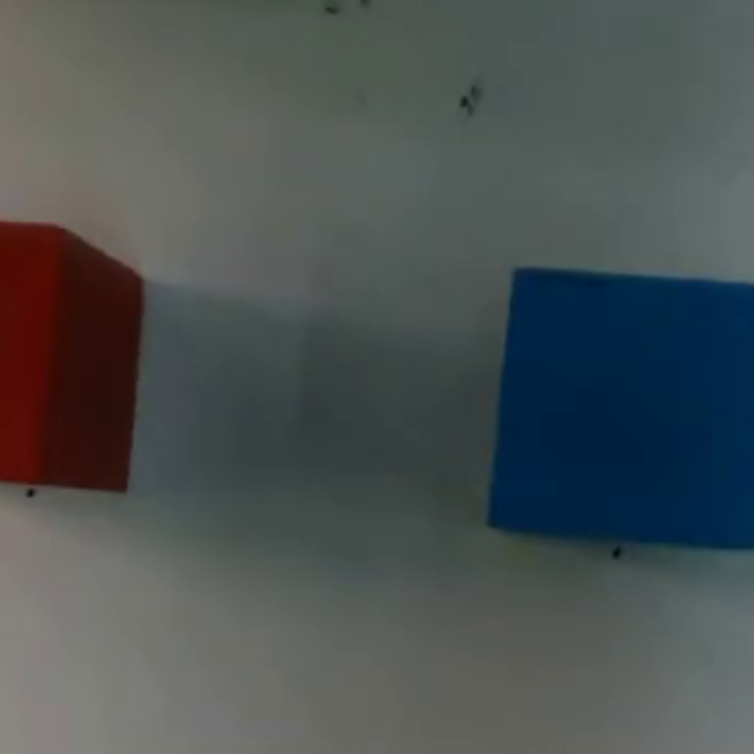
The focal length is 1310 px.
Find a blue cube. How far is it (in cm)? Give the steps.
Pixel: (636, 408)
Opposite edges: (623, 542), (647, 276)
Apparent span = √((647 - 623)² + (542 - 276)²) = 267 px
Real span ≈ 4.9 cm
Distance from the camera = focal length · real span / apparent span = 1310 · 4.9 / 267 = 24.0 cm
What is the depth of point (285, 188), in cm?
29.8
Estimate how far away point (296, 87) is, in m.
0.30
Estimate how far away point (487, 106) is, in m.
0.29
